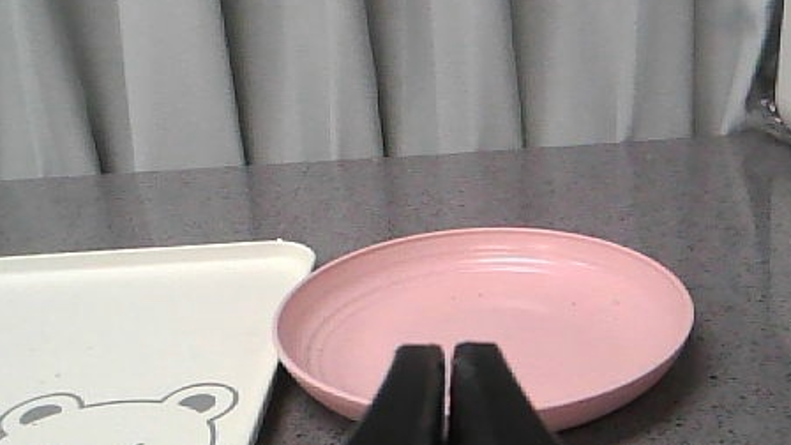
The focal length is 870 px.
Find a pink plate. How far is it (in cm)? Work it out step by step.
Pixel: (588, 318)
Edges: (278, 314), (685, 336)
Apparent size = √((685 − 278)² + (336 − 314)²) = 408 px
Real size ≈ 19.0 cm
Depth = focal length × real size / apparent size = 870 × 19.0 / 408 = 40.5 cm
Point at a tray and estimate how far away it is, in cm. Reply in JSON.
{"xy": [75, 398], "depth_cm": 40.3}
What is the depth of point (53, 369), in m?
0.431
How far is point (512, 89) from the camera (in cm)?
78.6
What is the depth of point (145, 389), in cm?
40.6
